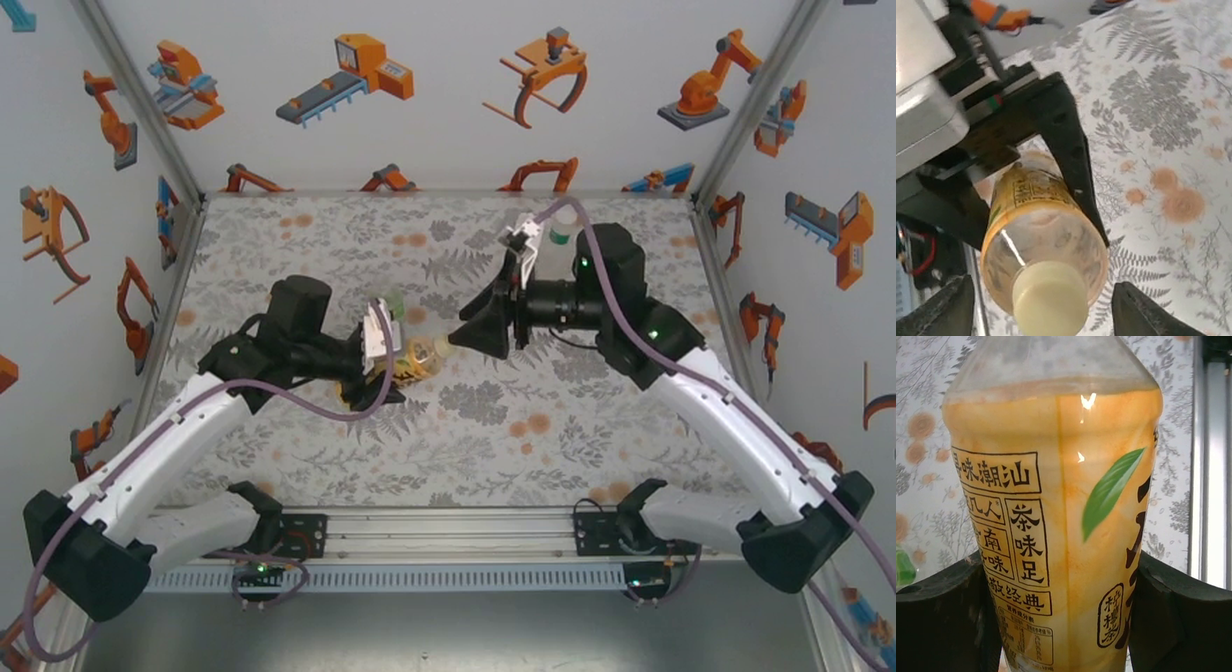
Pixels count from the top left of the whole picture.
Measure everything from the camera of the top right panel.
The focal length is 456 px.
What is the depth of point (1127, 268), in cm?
50.0
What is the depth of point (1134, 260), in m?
0.501
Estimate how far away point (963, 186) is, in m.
0.268
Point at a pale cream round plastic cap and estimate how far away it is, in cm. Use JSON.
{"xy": [1047, 303], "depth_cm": 17.4}
